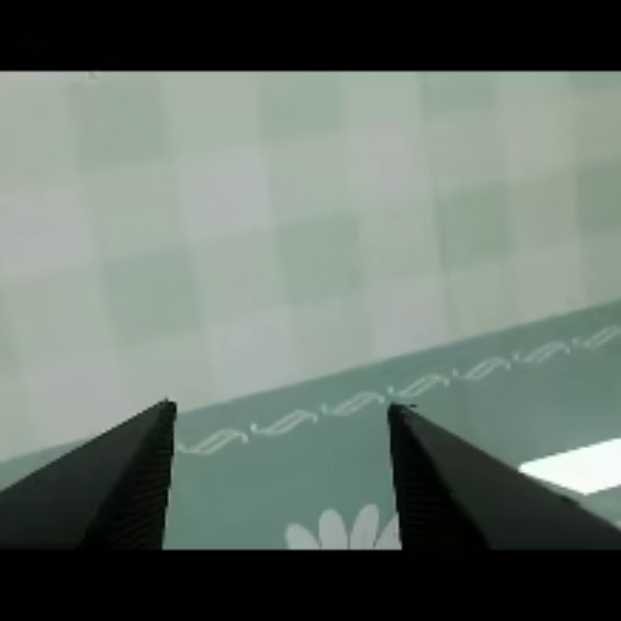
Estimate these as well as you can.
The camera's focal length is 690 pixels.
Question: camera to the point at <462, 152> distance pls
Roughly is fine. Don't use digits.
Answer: three hundred twenty-seven millimetres

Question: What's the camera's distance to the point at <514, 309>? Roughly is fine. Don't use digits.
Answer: three hundred forty-six millimetres

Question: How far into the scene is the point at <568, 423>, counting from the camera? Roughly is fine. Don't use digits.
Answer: three hundred sixty-six millimetres

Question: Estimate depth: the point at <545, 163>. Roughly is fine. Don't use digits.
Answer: three hundred forty millimetres

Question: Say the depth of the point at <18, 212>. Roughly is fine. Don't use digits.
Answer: two hundred seventy-six millimetres

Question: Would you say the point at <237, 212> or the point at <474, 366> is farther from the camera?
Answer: the point at <474, 366>

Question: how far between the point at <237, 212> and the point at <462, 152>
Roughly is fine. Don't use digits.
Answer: one hundred twelve millimetres

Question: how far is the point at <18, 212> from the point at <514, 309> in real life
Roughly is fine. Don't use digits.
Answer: two hundred thirty-five millimetres

